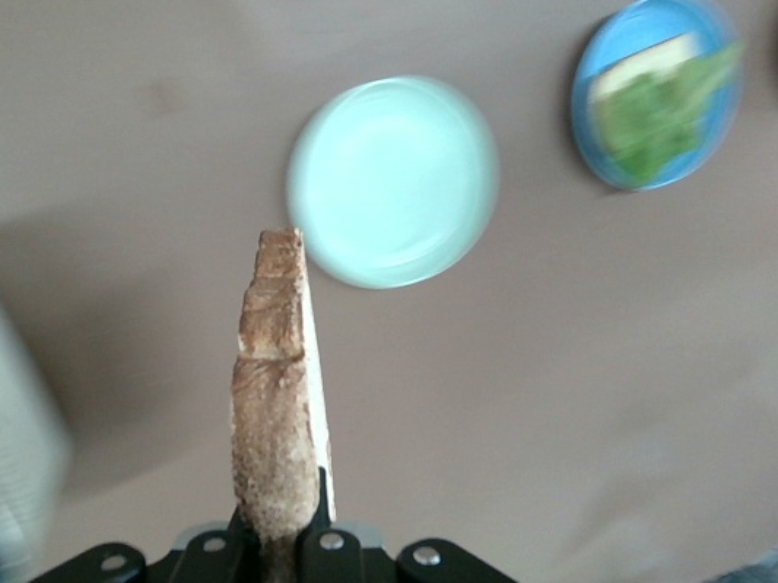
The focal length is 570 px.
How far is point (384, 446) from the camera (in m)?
0.641
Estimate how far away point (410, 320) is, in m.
0.612
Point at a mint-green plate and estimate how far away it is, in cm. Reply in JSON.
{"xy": [393, 177], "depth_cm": 56.2}
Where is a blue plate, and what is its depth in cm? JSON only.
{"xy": [656, 19], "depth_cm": 59.6}
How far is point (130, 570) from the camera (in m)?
0.107
